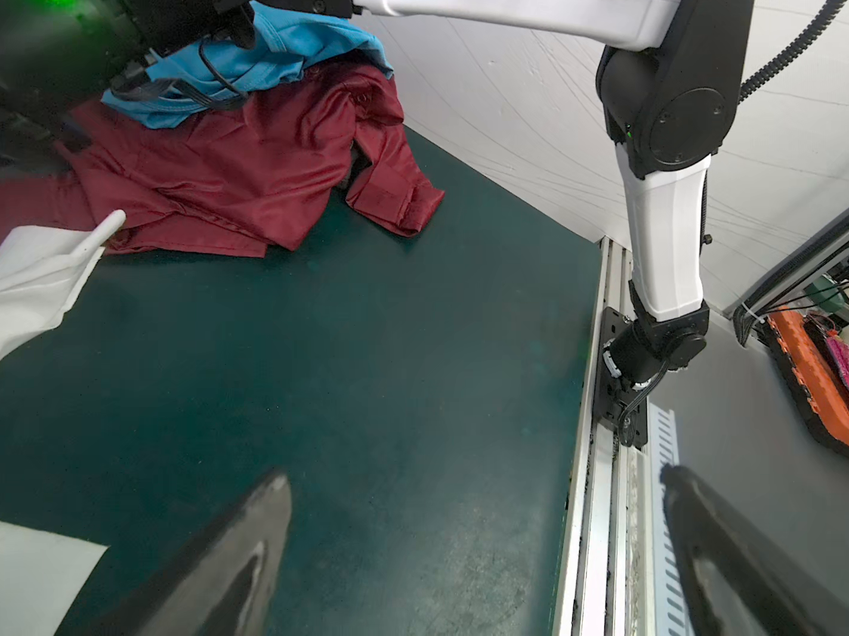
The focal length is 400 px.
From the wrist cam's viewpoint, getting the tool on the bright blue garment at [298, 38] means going up.
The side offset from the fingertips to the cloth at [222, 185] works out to 10 inches to the left.
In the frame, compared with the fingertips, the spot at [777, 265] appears higher.
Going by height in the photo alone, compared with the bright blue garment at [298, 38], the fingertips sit lower.
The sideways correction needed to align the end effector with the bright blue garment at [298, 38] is 7 inches to the left.
